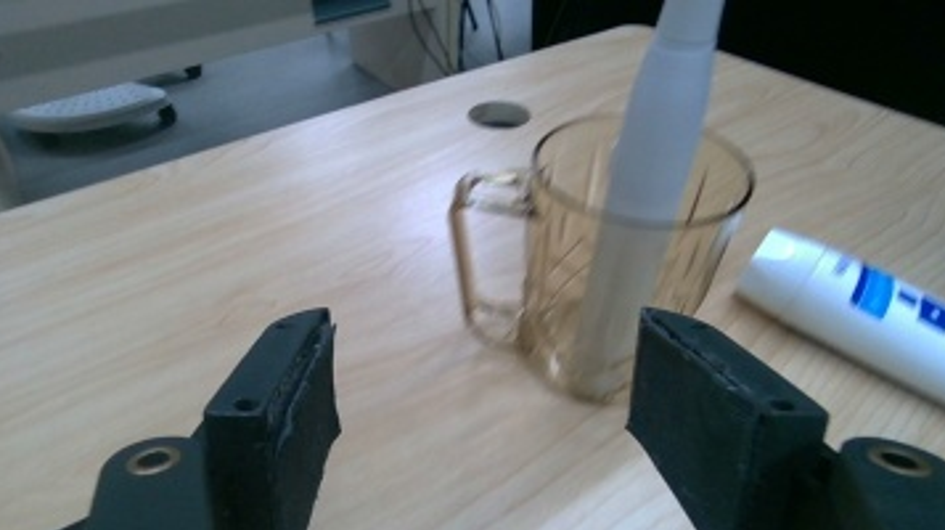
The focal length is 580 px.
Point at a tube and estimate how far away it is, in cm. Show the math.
Pixel: (837, 298)
Edges: (858, 359), (897, 281)
Apparent size = √((897 − 858)² + (359 − 281)²) = 87 px
Physical size ≈ 3.8 cm
Depth = focal length × physical size / apparent size = 580 × 3.8 / 87 = 25.3 cm
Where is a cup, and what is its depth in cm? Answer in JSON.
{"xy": [506, 292], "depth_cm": 30.6}
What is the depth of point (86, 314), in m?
0.305
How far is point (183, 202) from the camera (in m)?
0.377
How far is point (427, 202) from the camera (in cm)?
37.0
